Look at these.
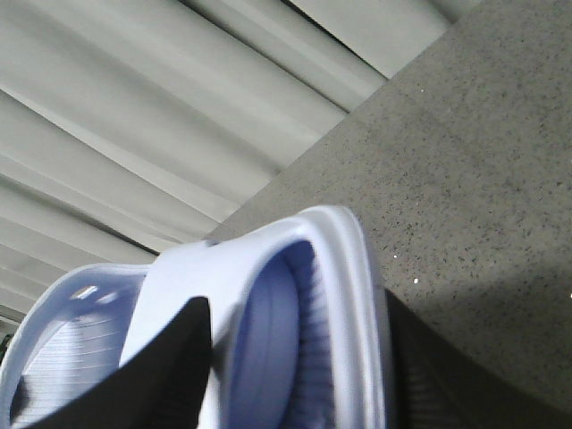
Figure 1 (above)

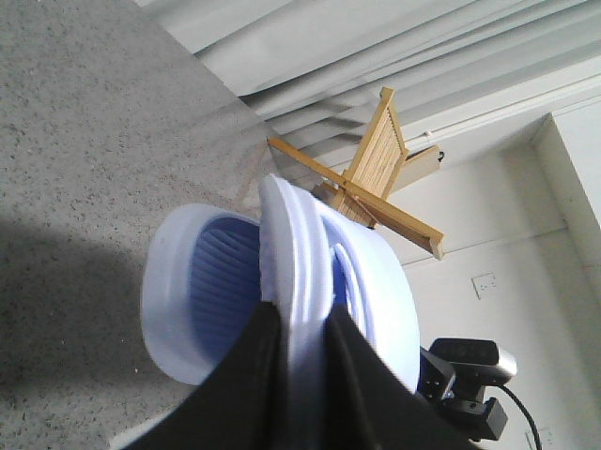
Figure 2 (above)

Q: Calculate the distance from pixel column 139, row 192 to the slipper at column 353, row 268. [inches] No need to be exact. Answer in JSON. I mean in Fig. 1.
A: {"estimate_in": 31}
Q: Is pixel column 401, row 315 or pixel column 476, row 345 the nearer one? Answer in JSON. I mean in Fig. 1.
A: {"estimate": "pixel column 401, row 315"}
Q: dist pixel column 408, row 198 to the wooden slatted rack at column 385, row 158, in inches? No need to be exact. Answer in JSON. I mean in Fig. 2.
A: {"estimate_in": 28}
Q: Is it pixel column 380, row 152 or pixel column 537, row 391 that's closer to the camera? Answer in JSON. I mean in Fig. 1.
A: {"estimate": "pixel column 537, row 391"}
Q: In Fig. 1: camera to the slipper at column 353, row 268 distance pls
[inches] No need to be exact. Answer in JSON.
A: {"estimate_in": 4}
